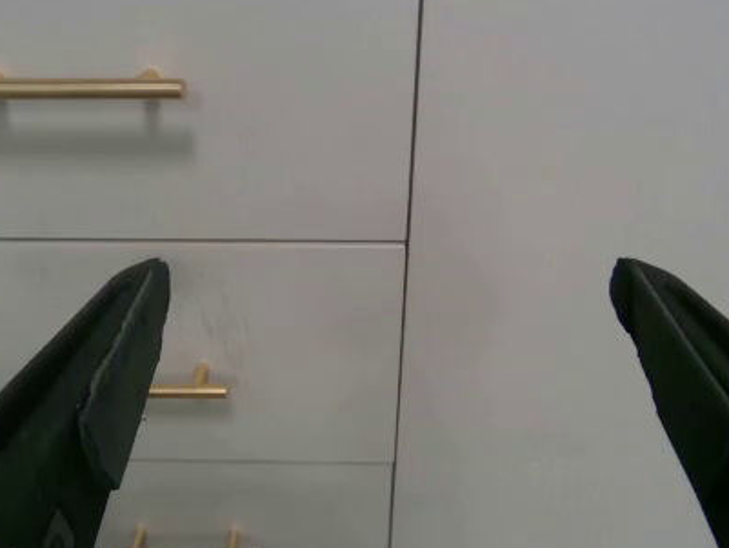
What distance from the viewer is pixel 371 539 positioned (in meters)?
0.624

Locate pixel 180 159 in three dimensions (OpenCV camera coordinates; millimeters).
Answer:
(-119, -74, 380)

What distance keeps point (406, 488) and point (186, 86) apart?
1.403 ft

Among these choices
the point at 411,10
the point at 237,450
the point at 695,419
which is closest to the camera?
the point at 695,419

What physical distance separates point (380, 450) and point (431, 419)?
0.060 metres

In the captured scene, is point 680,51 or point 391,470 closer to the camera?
point 680,51

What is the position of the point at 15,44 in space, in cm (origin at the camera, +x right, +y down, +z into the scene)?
(-20.1, -13.2, 33.5)

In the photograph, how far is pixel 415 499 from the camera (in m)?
0.592

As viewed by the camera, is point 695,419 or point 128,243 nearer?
point 695,419

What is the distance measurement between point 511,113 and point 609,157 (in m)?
0.075

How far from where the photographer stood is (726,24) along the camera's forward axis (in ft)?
1.141

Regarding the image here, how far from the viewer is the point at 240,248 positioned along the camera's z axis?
418 mm

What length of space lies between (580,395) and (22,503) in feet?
1.658

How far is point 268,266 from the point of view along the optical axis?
1.401ft

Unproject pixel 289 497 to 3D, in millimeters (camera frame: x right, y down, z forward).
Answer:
(-74, 222, 577)

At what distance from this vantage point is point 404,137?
1.239 ft

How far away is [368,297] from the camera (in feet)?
1.464

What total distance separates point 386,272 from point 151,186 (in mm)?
172

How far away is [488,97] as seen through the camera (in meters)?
0.365

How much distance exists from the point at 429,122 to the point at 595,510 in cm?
46.3

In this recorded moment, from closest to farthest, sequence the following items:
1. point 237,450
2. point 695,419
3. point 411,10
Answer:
point 695,419
point 411,10
point 237,450

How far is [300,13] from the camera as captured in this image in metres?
0.333

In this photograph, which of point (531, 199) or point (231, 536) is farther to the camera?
point (231, 536)
